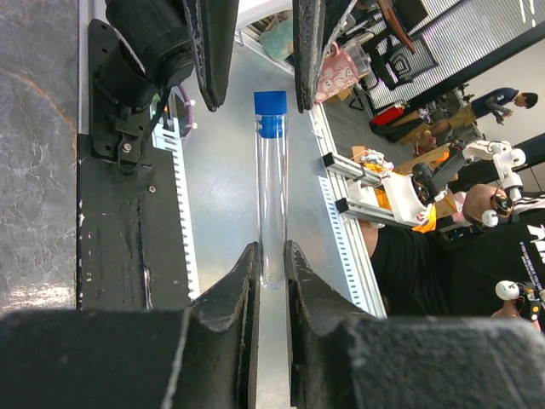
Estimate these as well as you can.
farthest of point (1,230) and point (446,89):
Point (446,89).
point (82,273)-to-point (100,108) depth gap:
2.7 inches.
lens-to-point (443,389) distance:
1.2 inches.
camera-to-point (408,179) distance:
36.3 inches.
